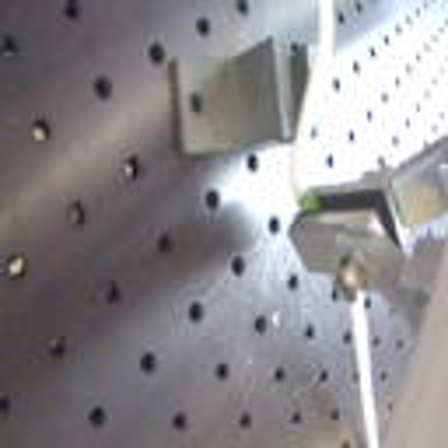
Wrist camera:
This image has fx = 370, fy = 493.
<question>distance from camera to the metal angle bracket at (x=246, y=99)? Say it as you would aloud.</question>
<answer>One hundred forty-six millimetres</answer>
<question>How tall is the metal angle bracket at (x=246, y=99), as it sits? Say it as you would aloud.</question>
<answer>Twenty-nine millimetres</answer>
